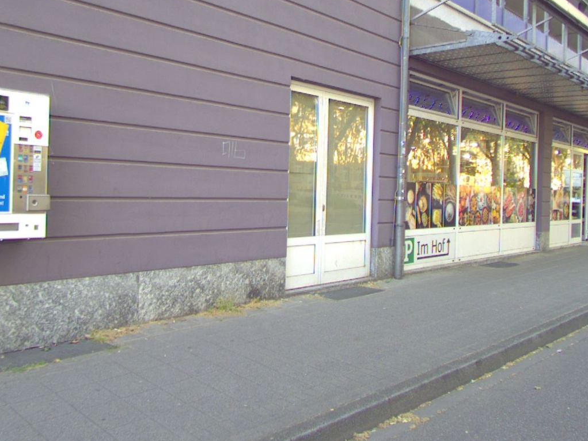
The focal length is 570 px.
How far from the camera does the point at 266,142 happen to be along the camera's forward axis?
6253 mm

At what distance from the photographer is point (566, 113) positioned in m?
14.2

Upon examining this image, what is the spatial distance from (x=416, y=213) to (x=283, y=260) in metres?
3.25

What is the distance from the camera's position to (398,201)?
8418mm

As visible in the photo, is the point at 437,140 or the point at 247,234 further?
the point at 437,140

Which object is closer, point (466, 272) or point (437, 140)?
point (466, 272)

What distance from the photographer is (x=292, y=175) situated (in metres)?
6.91

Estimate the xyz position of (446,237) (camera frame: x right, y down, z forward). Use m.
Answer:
(2.49, 0.26, 9.93)

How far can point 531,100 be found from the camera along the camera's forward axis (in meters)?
12.3

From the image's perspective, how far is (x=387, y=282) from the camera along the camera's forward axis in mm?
7927

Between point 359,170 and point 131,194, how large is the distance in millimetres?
3860

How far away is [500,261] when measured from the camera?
1110cm

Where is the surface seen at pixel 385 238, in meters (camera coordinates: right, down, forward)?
(1.25, 0.23, 8.21)

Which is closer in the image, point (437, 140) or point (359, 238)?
point (359, 238)

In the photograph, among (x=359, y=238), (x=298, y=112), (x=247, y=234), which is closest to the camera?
(x=247, y=234)

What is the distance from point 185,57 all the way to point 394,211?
4.18 metres

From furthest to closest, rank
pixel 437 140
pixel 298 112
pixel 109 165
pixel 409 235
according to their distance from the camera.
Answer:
pixel 437 140
pixel 409 235
pixel 298 112
pixel 109 165

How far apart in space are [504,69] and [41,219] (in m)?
8.25

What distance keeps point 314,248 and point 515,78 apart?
20.7 ft

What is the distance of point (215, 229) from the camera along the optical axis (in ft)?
18.8

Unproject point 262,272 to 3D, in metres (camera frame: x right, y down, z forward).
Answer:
(-0.35, 0.54, 6.31)

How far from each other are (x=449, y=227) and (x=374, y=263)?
2.38 m

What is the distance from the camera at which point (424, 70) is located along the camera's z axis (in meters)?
9.13
